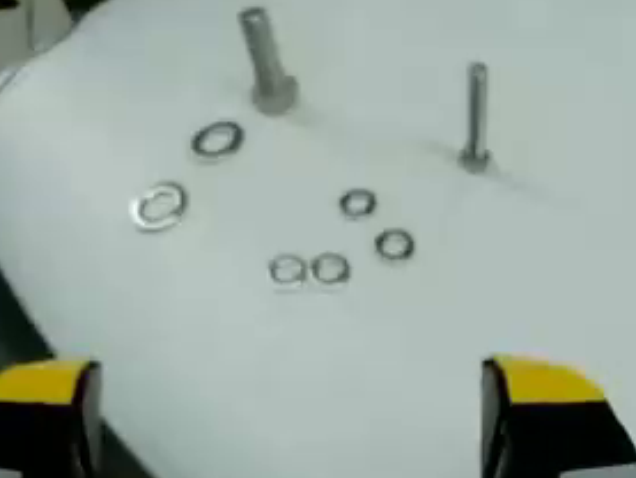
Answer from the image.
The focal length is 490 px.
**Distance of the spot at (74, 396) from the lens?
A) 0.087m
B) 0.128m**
A

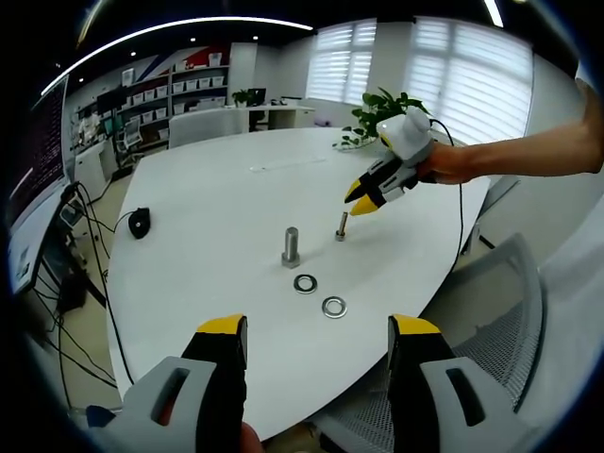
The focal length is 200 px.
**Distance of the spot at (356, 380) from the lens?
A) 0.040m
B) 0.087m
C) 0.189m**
C

